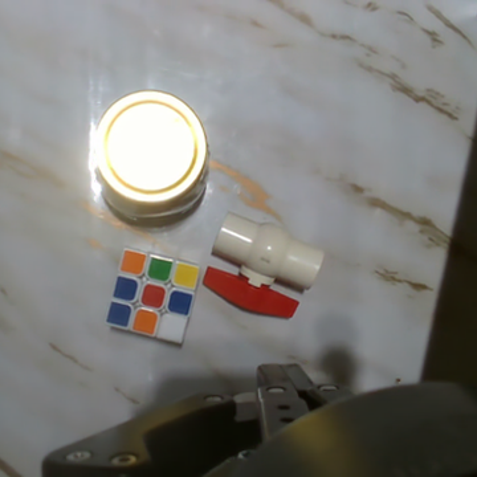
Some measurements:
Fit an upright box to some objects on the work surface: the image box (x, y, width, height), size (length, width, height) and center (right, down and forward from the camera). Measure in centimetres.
1. jar with gold lid: [93, 90, 115, 131]; [7.4, 7.0, 9.1]; [-6.0, -5.1, 41.1] cm

